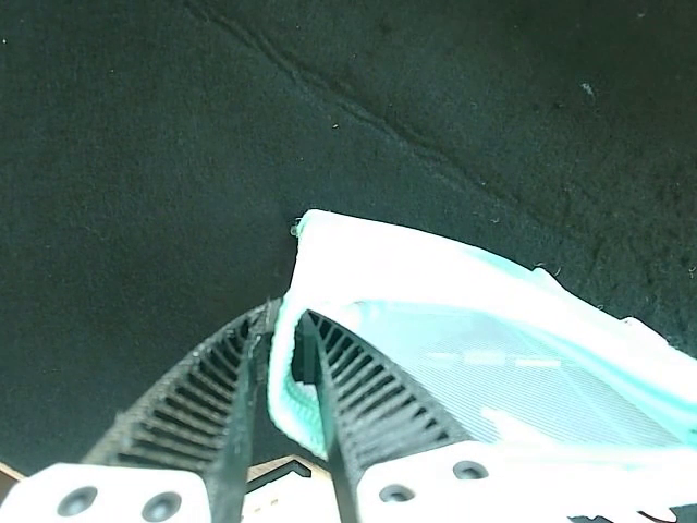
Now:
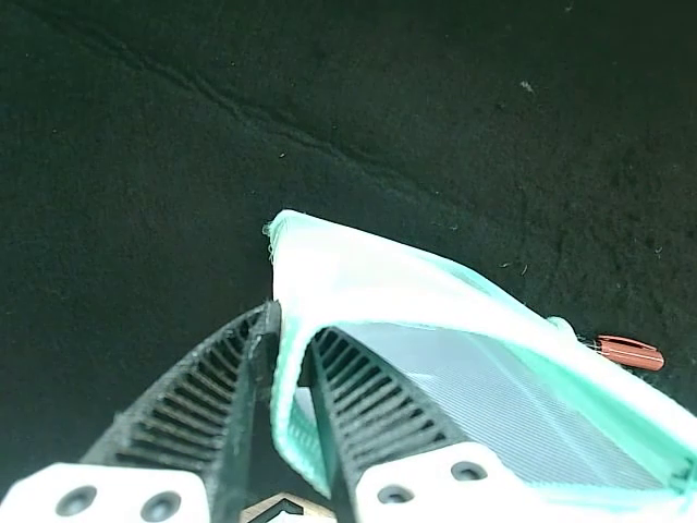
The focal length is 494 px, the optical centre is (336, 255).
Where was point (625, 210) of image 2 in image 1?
[665, 226]
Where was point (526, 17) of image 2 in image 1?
[597, 20]
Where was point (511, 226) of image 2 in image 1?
[551, 226]
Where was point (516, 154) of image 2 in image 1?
[567, 155]
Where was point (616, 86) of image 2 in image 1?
[676, 102]
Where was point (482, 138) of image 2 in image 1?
[536, 136]
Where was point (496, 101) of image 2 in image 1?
[555, 100]
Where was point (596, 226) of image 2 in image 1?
[634, 237]
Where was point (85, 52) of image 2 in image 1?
out of view
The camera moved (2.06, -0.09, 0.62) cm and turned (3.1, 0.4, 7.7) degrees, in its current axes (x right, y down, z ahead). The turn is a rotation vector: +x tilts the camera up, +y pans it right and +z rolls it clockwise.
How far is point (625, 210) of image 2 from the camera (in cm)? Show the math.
Match in image 1: (665, 226)
Lens distortion: small
Corrected for the turn = (665, 226) rotated by (-3.1, -0.4, -7.7) degrees = (654, 210)
Parallax in x = 654 − 625 = 29 px
Pixels from centre = 654 − 336 = 318 px
Depth = (focal length × move right − pixels from centre × move ahead) ÷ parallax = (494 × 2.06 − 318 × 0.62) ÷ 29 = (1017.64 − 197.16) ÷ 29 = 820.48 ÷ 29 = 28.3 cm
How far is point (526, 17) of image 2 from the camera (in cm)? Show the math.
Match in image 1: (597, 20)
Lens distortion: small
Corrected for the turn = (597, 20) rotated by (-3.1, -0.4, -7.7) degrees = (555, 21)
Parallax in x = 555 − 526 = 29 px
Pixels from centre = 555 − 336 = 219 px
Depth = (focal length × move right − pixels from centre × move ahead) ÷ parallax = (494 × 2.06 − 219 × 0.62) ÷ 29 = (1017.64 − 135.78) ÷ 29 = 881.86 ÷ 29 = 30.4 cm
